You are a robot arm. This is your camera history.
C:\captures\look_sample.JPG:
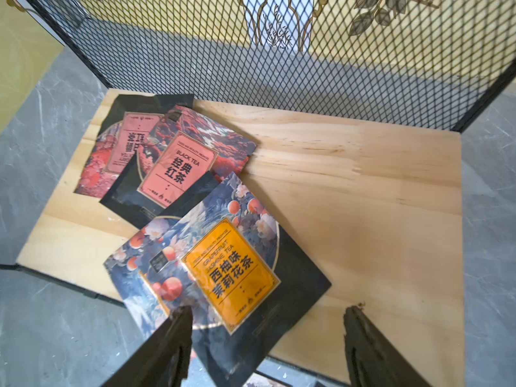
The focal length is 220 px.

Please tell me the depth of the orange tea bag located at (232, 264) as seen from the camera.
13.0 cm
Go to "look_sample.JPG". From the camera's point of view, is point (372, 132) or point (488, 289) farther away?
point (488, 289)
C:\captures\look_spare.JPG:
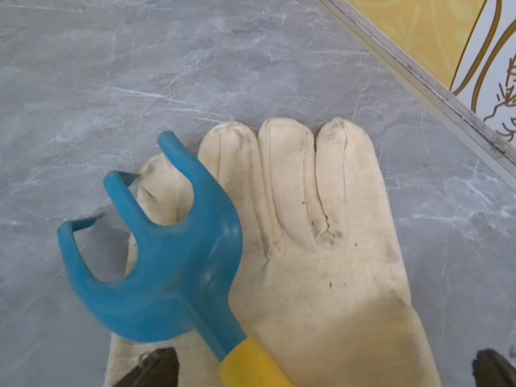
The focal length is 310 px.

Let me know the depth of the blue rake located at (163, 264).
13.9 cm
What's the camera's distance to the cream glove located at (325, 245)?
15.3 cm
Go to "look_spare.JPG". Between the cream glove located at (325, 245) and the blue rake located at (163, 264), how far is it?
7.3 cm
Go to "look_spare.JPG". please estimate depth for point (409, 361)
12.3 cm
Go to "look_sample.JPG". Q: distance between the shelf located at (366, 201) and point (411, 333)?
6.8 cm
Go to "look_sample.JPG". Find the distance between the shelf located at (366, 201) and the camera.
13.4 cm
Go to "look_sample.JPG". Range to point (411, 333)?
10.9 cm
